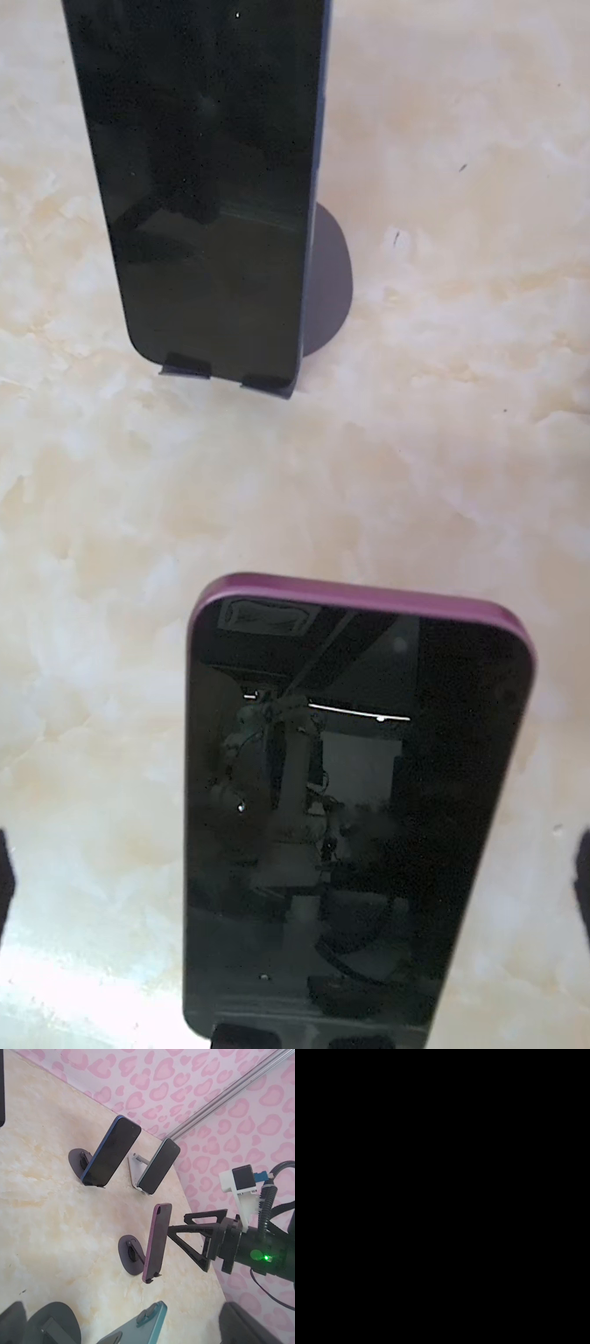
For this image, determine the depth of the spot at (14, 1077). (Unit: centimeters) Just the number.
39.1

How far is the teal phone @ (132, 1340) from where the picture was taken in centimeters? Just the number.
20.2

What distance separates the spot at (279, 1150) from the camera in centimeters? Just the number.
76.6

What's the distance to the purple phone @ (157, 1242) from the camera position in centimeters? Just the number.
40.1

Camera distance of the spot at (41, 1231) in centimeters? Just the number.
30.4

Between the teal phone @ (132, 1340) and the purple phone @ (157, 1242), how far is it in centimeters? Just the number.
20.8

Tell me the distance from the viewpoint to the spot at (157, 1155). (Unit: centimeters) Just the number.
54.3

